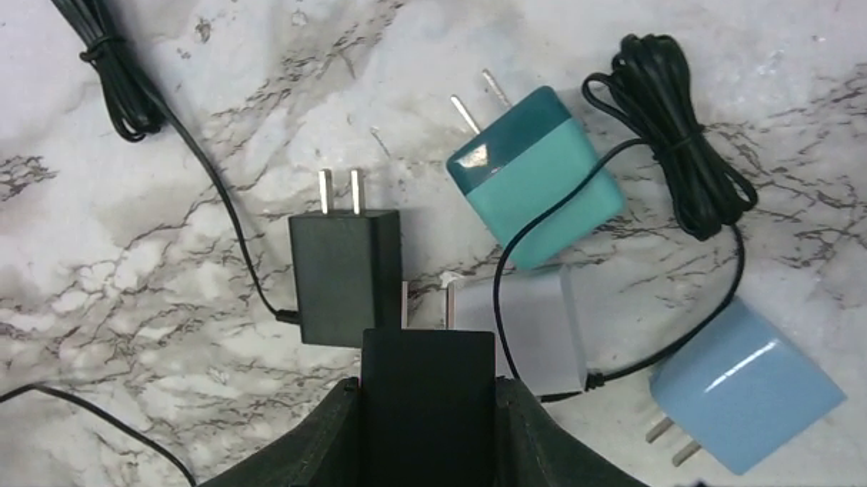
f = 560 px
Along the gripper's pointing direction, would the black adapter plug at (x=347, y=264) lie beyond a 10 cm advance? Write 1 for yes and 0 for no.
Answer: 0
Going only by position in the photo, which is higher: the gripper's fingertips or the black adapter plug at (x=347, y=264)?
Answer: the black adapter plug at (x=347, y=264)
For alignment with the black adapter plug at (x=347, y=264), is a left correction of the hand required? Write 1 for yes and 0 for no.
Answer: 1
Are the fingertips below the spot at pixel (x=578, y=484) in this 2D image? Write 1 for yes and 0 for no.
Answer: 0
